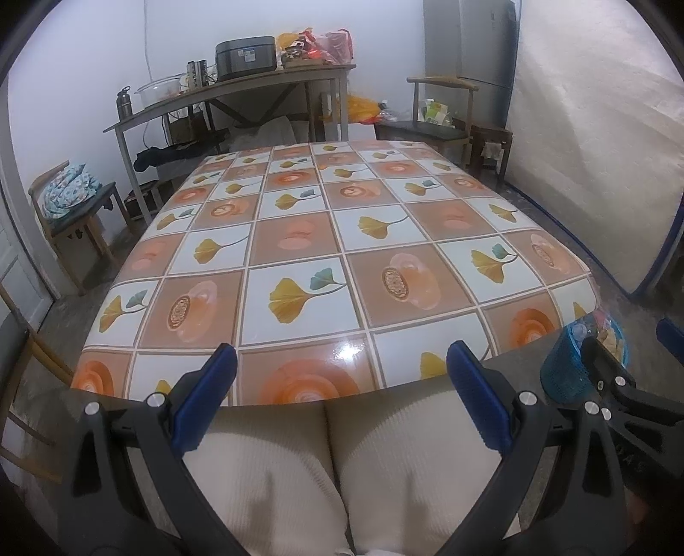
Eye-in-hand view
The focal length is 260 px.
[request] Along the viewing direction, how far away is the table at pixel (299, 239)?
[reply] That's 291 mm.
